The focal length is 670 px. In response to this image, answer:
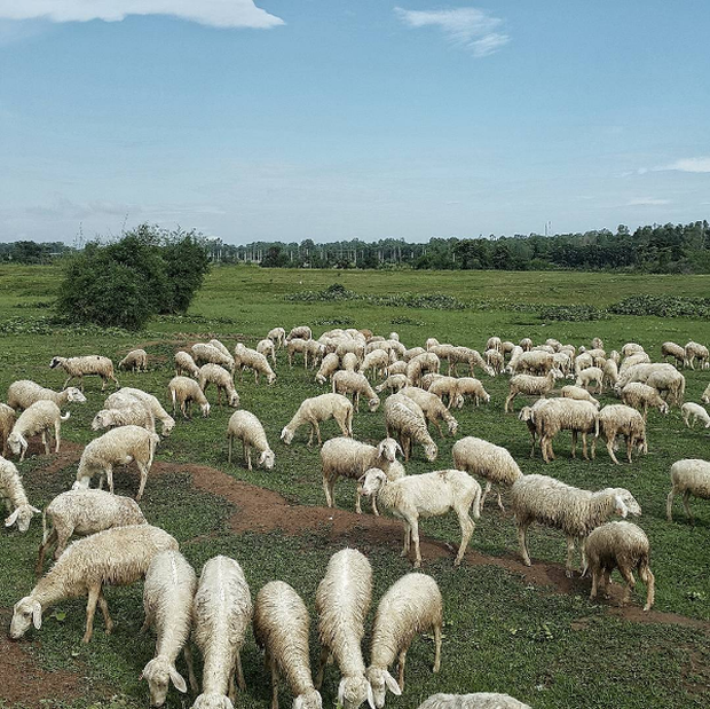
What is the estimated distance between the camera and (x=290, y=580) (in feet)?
32.0

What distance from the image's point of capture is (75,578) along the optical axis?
8.45 m

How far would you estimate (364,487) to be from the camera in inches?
428

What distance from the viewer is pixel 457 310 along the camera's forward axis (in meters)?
51.8

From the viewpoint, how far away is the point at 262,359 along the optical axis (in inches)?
993

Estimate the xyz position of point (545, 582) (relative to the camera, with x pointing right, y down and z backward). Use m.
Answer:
(2.83, 3.38, -9.96)

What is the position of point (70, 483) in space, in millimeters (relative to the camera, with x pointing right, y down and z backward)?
(-5759, 2619, -13594)

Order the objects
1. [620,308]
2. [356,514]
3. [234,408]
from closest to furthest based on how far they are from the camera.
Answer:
[356,514] < [234,408] < [620,308]

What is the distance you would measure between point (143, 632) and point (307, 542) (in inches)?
129

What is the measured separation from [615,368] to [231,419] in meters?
15.2

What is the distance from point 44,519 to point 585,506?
8436mm

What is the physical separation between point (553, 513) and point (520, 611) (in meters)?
1.81

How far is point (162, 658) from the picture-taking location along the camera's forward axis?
702 centimetres

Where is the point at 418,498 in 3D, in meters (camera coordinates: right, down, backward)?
(1.00, 2.27, -10.56)

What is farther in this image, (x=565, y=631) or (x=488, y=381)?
(x=488, y=381)

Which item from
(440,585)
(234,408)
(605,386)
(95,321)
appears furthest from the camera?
(95,321)

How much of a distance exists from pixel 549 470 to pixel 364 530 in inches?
232

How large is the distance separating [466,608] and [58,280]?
7076cm

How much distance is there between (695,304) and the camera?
50062 mm

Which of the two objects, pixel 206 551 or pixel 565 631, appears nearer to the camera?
pixel 565 631

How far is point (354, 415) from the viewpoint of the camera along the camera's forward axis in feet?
67.7

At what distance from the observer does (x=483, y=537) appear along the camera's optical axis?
38.0 feet
